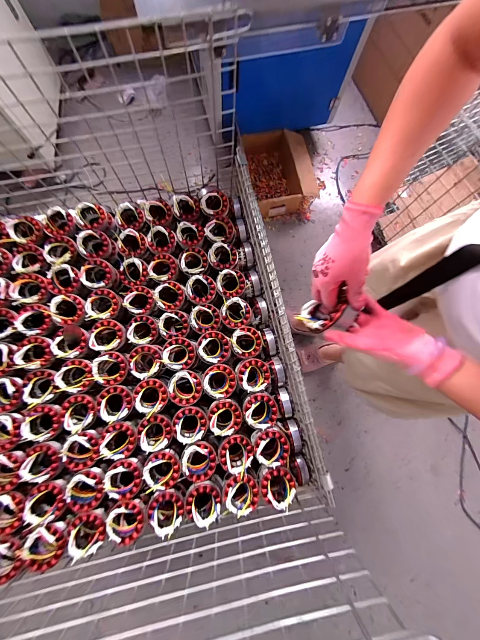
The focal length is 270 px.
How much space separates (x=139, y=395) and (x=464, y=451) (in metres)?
1.29

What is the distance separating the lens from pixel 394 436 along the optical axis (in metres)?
1.13

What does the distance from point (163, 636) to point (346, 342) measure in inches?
19.25

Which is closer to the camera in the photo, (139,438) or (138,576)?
(138,576)

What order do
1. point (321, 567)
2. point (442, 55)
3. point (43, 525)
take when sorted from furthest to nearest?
point (43, 525), point (321, 567), point (442, 55)

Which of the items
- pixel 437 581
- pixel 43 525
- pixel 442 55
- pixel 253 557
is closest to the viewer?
pixel 442 55

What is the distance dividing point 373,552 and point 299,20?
1594 millimetres

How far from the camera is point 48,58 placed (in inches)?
18.38

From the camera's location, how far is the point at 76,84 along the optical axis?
0.52 m

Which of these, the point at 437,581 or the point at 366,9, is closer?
the point at 366,9

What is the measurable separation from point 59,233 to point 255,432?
2.524 feet

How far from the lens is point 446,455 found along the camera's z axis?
1118 mm

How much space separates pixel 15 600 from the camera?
1.722 feet

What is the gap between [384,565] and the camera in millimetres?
1018

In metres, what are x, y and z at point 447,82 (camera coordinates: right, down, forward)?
(0.214, -0.245, 0.277)

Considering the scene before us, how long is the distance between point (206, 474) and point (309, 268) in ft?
3.00

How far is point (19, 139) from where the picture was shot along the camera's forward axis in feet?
1.94

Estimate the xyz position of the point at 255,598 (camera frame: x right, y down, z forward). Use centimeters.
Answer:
(2.3, 41.9, 42.2)

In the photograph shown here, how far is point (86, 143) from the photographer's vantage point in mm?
640

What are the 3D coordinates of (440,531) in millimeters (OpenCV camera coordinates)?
(753, 794, 1058)

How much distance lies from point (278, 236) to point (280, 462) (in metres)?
0.94

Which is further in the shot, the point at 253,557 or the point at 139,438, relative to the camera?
the point at 139,438

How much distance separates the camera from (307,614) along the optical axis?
0.38m
